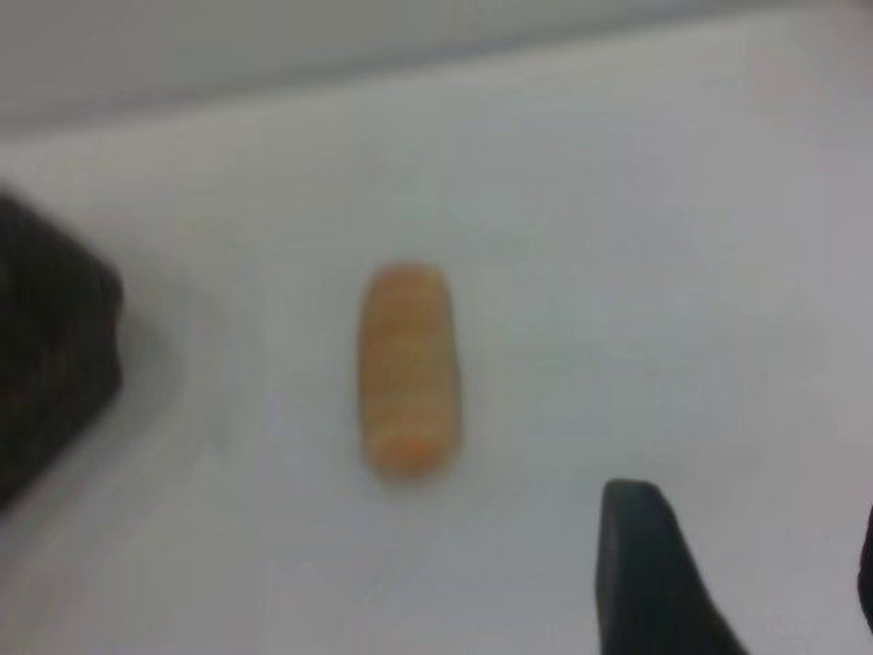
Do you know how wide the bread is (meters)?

Probably around 0.063 m.

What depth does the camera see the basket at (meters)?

About 0.512 m.

